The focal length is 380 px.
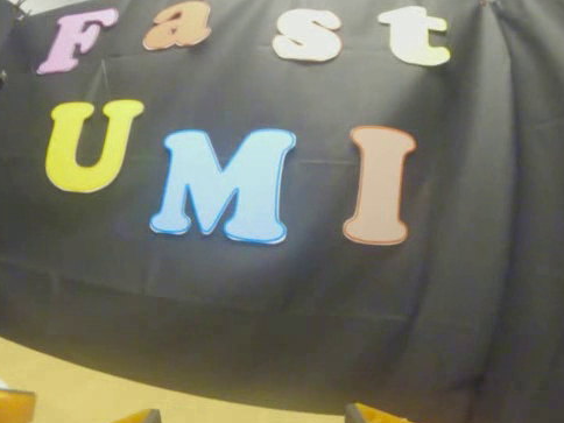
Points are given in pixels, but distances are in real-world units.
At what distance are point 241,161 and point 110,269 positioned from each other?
0.452 m

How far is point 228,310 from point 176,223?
268 mm

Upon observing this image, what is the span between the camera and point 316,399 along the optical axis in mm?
766

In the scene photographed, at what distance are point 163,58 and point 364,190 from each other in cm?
70.8

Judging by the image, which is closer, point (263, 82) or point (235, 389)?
point (235, 389)

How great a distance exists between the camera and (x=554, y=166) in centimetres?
67.0

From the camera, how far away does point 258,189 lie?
2.846ft

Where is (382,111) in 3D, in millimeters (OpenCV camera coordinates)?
(254, -286, 881)

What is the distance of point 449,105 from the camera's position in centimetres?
87.2

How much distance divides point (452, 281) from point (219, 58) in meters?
0.882

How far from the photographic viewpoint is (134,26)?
39.72 inches

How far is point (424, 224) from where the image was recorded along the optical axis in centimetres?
82.1

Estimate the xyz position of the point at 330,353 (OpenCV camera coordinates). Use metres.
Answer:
(0.115, 0.363, 0.784)

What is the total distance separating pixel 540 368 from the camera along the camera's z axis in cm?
54.6

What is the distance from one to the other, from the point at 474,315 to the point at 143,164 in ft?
2.996

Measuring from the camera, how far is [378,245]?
82.0 cm

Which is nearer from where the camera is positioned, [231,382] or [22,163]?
[231,382]

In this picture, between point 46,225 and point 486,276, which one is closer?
point 486,276

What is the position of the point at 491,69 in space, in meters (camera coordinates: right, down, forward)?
(0.594, -0.466, 0.862)

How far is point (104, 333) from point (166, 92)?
2.462 feet

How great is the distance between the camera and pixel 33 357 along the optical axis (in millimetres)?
657
